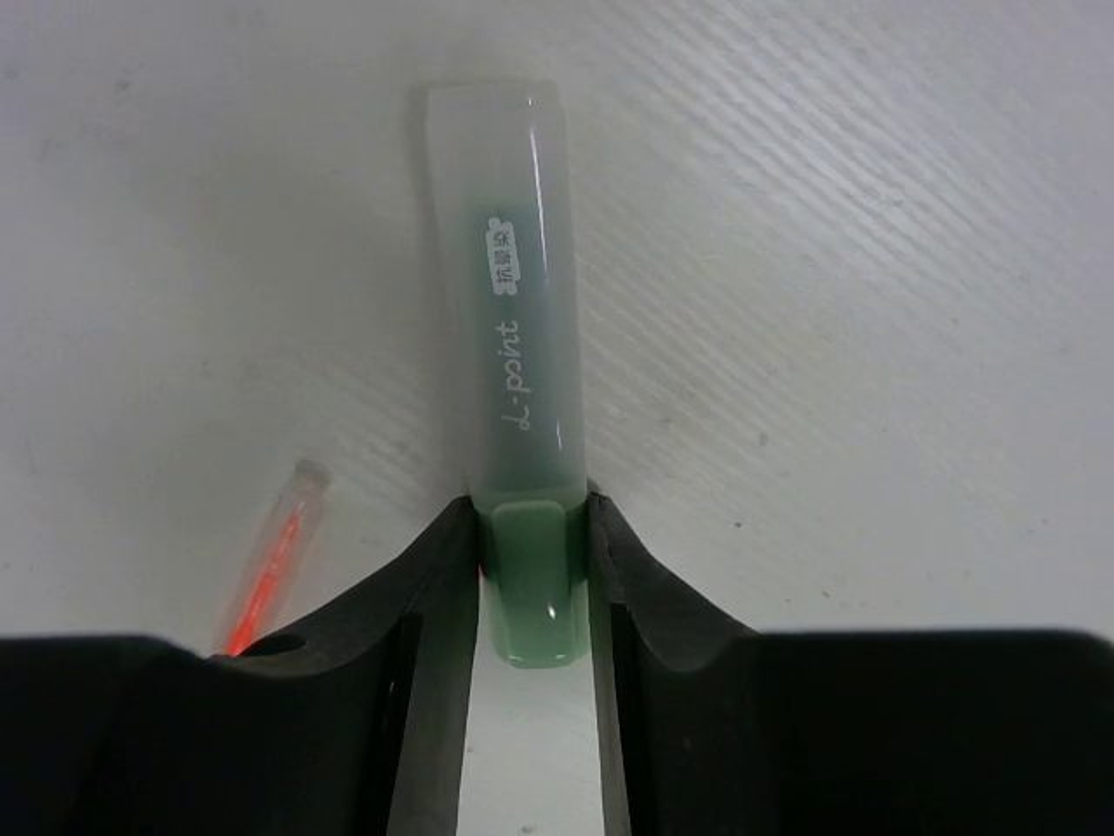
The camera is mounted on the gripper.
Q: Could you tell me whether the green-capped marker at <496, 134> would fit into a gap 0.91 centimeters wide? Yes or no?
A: No
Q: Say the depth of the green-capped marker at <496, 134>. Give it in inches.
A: Approx. 4.6 inches
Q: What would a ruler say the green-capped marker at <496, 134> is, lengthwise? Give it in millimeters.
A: Approx. 113 millimeters
